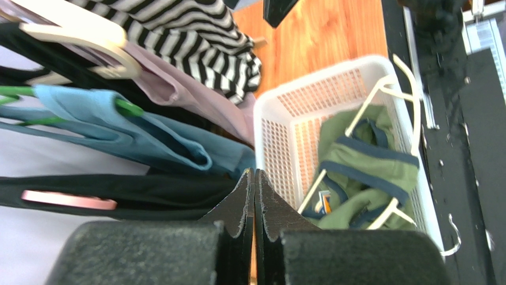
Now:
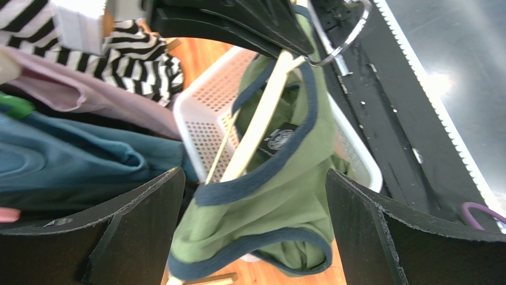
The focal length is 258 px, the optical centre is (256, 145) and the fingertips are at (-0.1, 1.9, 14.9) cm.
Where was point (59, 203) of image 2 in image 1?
[141, 194]
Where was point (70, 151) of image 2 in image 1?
[155, 143]
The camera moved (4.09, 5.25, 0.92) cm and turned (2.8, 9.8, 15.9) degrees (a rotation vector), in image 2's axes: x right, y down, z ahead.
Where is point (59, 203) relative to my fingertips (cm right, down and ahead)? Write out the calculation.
Match in image 1: (141, 194)
Lens distortion: small
Without the rotation = (141, 194) rotated by (-2.8, -9.8, -15.9) degrees = (104, 252)
Disparity in y = 252 − 203 = 49 px
Pixels from centre = 252 − 145 = 107 px
Depth = (focal length × move down − pixels from centre × move ahead) ÷ disparity = (258 × 5.25 − 107 × 0.92) ÷ 49 = (1354.5 − 98.44) ÷ 49 = 1256.06 ÷ 49 = 25.6 cm
Right of the camera ≈ -19.9 cm
Down from the camera ≈ 5.8 cm
From the fingertips = (right, down, depth) − fingertips = (-19.9, 5.8, 25.6) − (-0.1, 1.9, 14.9) = (-19.8, 3.9, 10.7) cm
Between the fingers? no
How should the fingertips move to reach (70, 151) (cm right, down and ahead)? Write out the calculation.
Match in image 1: (155, 143)
Lens distortion: small
Without the rotation = (155, 143) rotated by (-2.8, -9.8, -15.9) degrees = (106, 193)
Disparity in y = 193 − 151 = 42 px
Pixels from centre = 193 − 145 = 48 px
Depth = (focal length × move down − pixels from centre × move ahead) ÷ disparity = (258 × 5.25 − 48 × 0.92) ÷ 42 = (1354.5 − 44.16) ÷ 42 = 1310.34 ÷ 42 = 31.2 cm
Right of the camera ≈ -22.8 cm
Down from the camera ≈ 0.8 cm
From the fingertips = (right, down, depth) − fingertips = (-22.8, 0.8, 31.2) − (-0.1, 1.9, 14.9) = (-22.7, -1.1, 16.3) cm
Between the fingers? no
